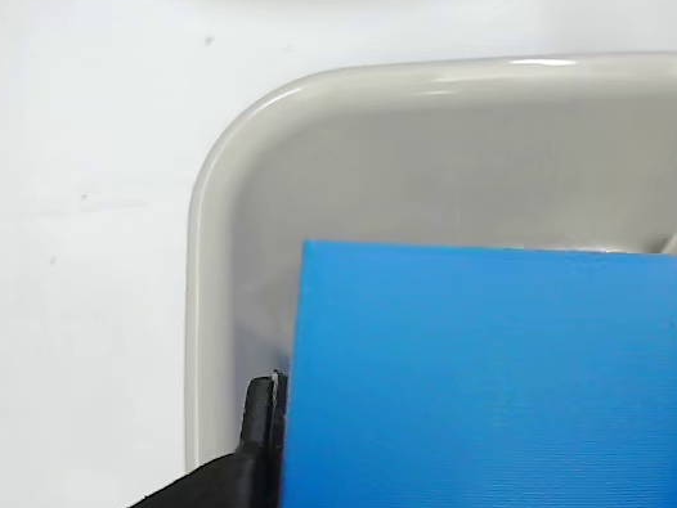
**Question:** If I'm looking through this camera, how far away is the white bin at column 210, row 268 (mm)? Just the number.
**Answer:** 238

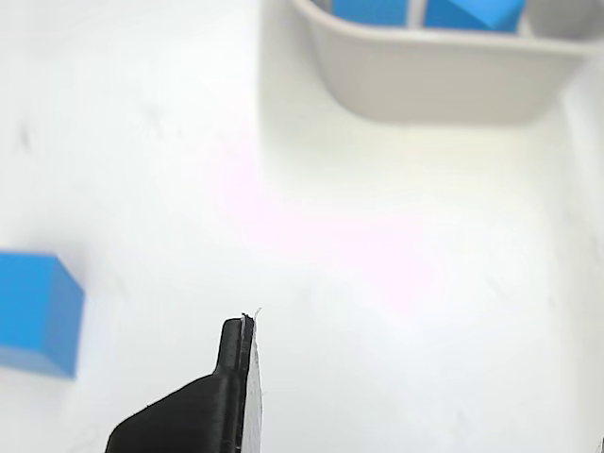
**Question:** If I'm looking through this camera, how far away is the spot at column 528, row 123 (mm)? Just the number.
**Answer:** 403

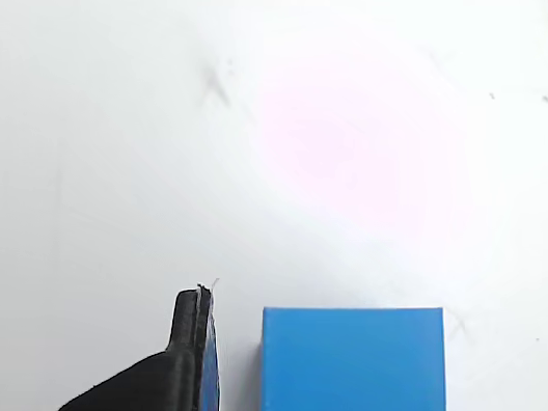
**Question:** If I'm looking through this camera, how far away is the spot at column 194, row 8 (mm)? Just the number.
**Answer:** 321

